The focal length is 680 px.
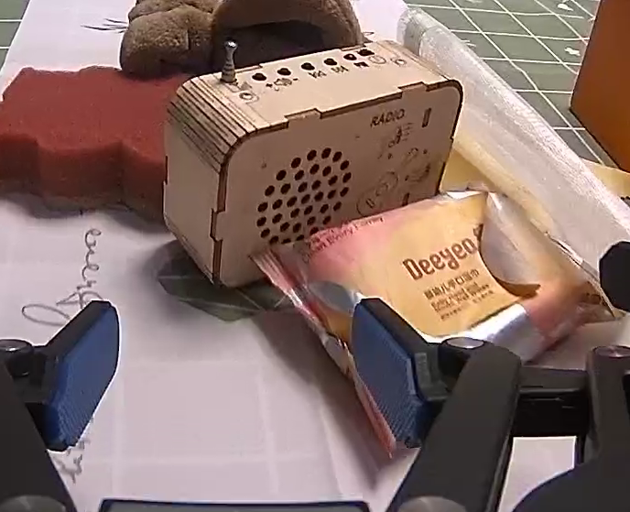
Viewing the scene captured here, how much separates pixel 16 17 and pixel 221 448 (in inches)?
14.06

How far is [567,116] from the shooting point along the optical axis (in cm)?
41.6

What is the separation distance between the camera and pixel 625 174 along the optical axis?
364mm

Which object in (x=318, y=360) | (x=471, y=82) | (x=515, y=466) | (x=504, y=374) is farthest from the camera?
(x=471, y=82)

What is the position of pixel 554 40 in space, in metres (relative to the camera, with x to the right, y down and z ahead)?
(0.200, -0.168, 0.516)

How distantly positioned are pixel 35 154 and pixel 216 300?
0.098 m

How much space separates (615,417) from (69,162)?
0.236 metres

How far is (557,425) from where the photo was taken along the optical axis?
0.332 feet

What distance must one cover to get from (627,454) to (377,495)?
142 mm

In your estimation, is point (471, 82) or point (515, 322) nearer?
point (515, 322)

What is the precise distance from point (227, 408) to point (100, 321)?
3.91 inches

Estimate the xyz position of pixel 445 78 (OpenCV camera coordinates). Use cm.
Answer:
(5.3, -6.9, 26.3)

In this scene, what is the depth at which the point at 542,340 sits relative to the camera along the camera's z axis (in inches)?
9.40

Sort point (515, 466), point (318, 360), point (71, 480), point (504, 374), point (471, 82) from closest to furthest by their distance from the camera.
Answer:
point (504, 374), point (71, 480), point (515, 466), point (318, 360), point (471, 82)

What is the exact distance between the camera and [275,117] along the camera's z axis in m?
0.219

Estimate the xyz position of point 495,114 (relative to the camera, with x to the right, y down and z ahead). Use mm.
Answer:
(73, -54, 261)

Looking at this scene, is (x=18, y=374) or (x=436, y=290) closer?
(x=18, y=374)

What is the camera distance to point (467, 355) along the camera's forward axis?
0.107m

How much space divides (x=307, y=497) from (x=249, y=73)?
14.6 cm

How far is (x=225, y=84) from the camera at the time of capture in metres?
0.232

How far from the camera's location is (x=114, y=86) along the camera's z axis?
0.300m

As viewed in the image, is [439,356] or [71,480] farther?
[71,480]

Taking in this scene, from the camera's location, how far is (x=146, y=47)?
0.302 m
